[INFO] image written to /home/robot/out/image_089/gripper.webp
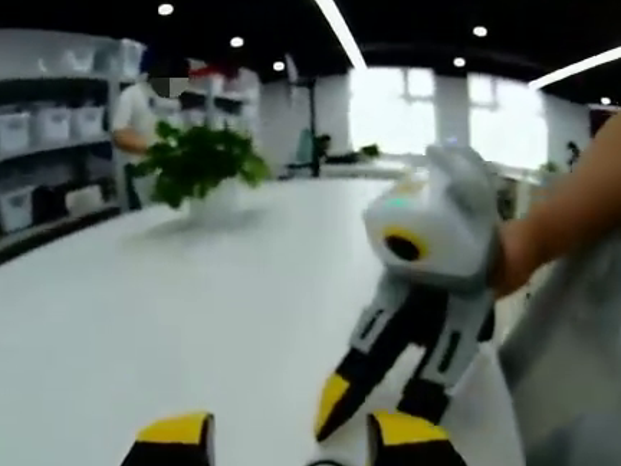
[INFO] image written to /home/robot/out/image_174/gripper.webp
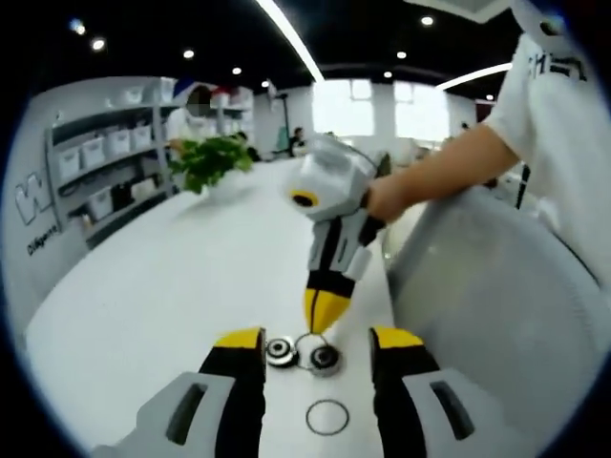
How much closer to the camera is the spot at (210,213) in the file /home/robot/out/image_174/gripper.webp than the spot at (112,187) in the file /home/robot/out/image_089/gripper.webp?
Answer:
1.728 m
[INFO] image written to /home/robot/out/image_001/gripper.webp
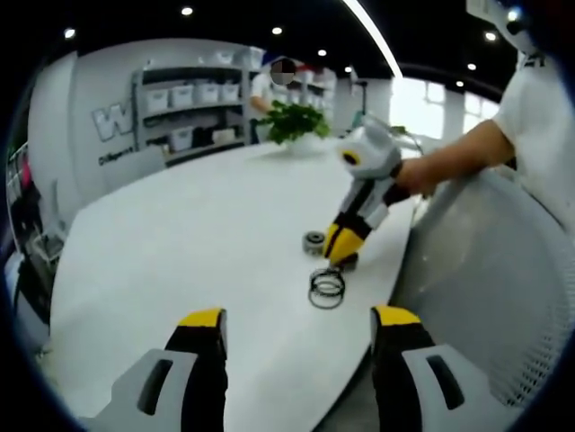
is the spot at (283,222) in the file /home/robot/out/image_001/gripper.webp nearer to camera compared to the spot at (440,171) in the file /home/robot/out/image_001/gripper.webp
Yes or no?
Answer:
no
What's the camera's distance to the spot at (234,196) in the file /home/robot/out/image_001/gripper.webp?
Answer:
0.505 m
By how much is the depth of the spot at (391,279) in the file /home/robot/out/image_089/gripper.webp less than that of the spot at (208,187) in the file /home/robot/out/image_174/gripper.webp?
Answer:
0.547 m
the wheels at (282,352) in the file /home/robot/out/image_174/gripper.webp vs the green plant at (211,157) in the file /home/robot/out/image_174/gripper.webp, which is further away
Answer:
the green plant
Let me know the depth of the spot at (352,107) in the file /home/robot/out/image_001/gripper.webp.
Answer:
4.267 m
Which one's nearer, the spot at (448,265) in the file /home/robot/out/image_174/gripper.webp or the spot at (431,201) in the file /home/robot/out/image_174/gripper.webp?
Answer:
the spot at (448,265) in the file /home/robot/out/image_174/gripper.webp
